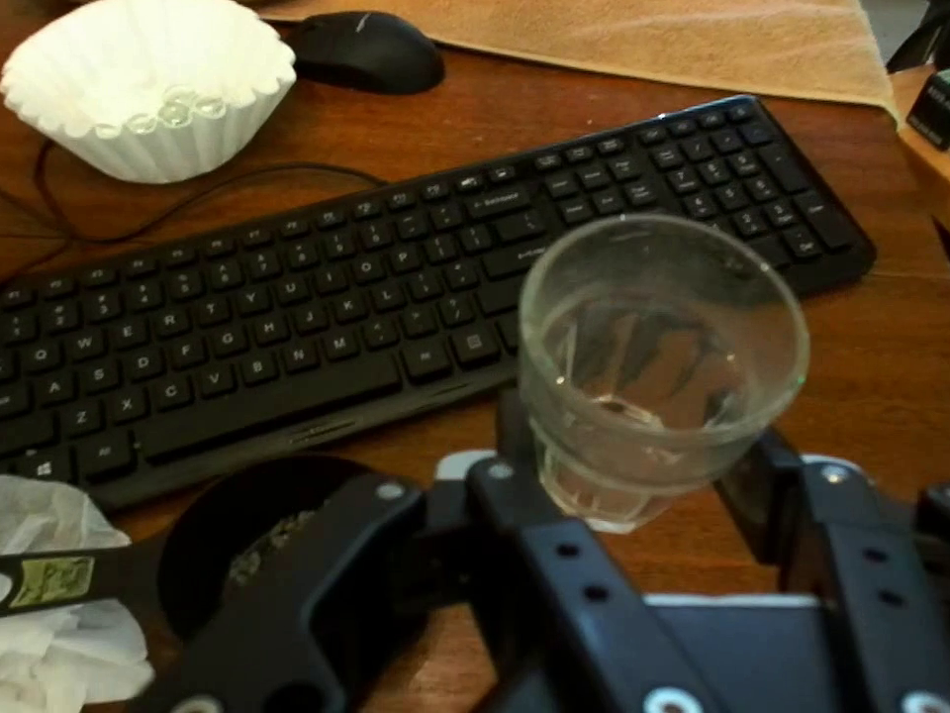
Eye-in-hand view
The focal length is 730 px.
Input: How wide is the cup at [664, 330], for grasping purposes? Measure in centimetres.
Output: 5.5 centimetres
Input: How far is the cup at [664, 330] located from the white tissue at [57, 660]? Measure in centimetres.
Output: 24.0 centimetres
